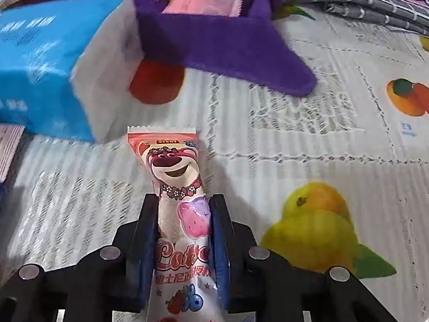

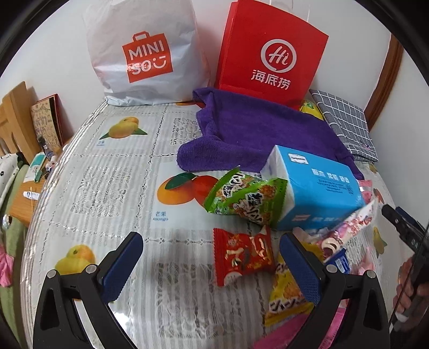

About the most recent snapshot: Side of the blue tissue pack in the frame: right.
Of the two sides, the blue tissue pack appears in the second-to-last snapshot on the left.
